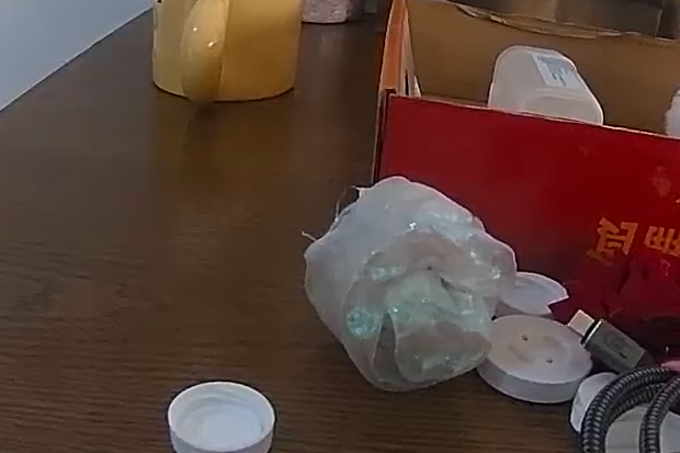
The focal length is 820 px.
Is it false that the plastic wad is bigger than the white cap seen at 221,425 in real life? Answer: no
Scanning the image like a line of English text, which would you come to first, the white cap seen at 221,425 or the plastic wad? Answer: the white cap
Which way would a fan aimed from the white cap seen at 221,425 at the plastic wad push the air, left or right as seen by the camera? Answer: right
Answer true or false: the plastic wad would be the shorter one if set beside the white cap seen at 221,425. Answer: false
